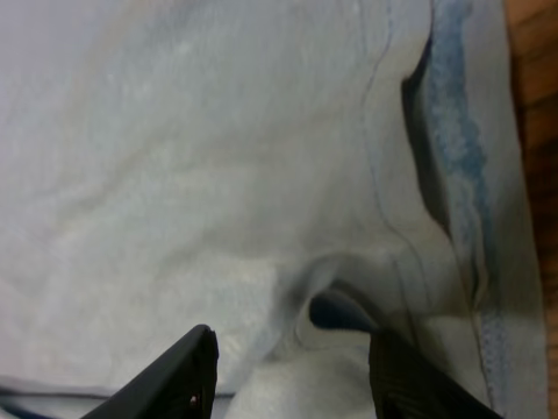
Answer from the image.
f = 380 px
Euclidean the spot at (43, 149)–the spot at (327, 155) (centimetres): 12.5
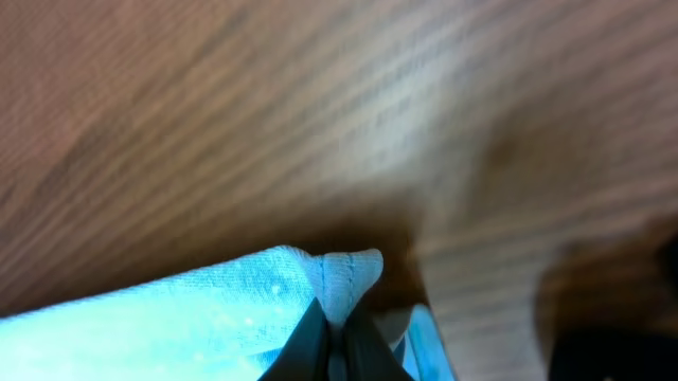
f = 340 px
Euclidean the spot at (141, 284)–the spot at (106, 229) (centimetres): 3.7
